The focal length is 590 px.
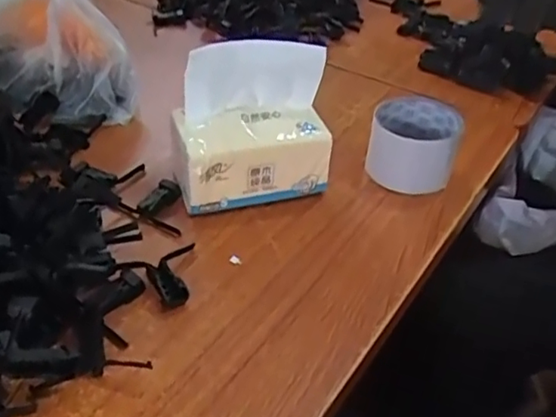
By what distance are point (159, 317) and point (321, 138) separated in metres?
0.211

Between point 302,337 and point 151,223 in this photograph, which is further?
point 151,223

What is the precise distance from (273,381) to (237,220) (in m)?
0.173

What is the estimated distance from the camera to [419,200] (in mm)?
570

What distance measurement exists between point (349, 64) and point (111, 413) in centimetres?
55.9

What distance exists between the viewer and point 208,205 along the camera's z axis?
53.0 centimetres

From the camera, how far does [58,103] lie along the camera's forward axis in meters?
0.637

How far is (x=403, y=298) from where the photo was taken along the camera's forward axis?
47.8 cm

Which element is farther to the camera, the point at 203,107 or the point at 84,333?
the point at 203,107

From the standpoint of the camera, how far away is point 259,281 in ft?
1.596

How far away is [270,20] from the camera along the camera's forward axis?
0.847m

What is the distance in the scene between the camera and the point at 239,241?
520 mm

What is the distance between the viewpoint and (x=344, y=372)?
0.425 meters

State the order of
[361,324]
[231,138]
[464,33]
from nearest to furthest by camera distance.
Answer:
[361,324], [231,138], [464,33]

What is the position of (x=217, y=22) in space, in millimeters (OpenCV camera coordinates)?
(-87, -268, 851)

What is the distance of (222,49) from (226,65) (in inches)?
0.55

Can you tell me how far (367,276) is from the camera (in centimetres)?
49.3

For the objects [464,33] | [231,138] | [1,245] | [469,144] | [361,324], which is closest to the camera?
[1,245]

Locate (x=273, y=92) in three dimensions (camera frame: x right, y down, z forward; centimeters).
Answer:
(-0.5, -10.5, 53.7)

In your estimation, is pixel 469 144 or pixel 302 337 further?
pixel 469 144

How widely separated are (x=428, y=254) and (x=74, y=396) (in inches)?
12.15

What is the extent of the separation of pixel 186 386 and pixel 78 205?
0.193 m

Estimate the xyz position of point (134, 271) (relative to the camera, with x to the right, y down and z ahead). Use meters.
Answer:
(-0.115, 0.051, 0.472)
